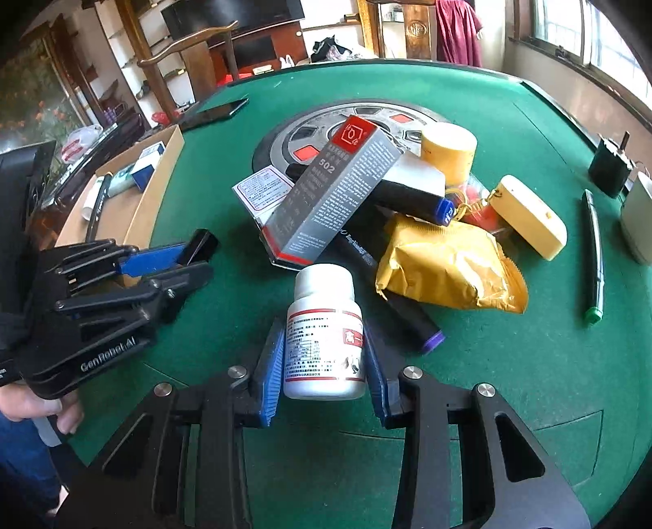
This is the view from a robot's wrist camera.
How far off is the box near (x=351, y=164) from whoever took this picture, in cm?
11.0 cm

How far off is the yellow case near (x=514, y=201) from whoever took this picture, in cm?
11.4 cm

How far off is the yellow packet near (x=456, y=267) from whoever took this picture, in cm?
9.5 cm

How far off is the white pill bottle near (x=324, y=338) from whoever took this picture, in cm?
9.3 cm

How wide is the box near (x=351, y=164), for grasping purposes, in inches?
1.3 in

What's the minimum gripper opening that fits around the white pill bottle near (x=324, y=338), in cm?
3.2 cm

